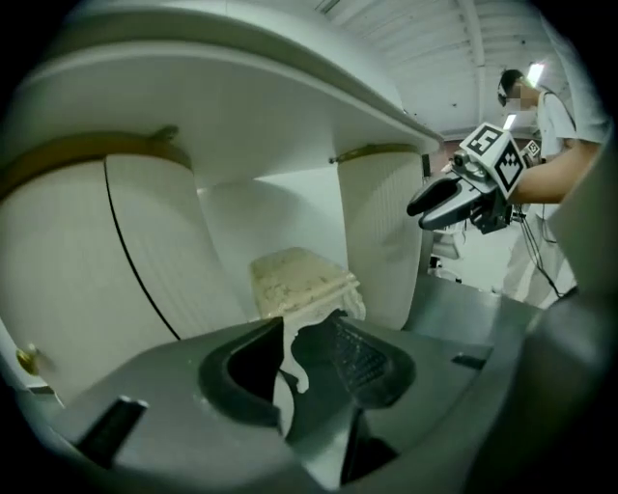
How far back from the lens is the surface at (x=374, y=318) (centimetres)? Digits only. 53.5
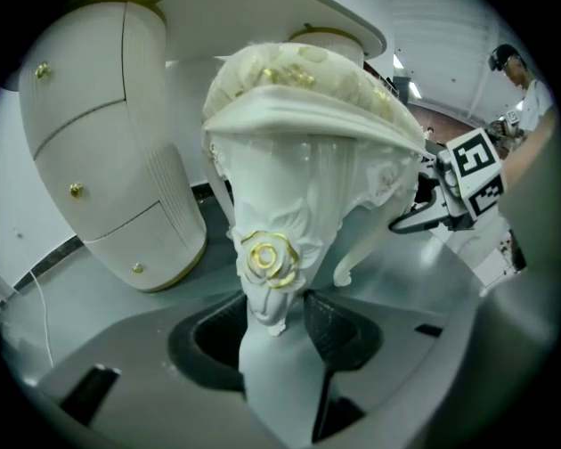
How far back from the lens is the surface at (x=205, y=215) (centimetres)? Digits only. 60.4
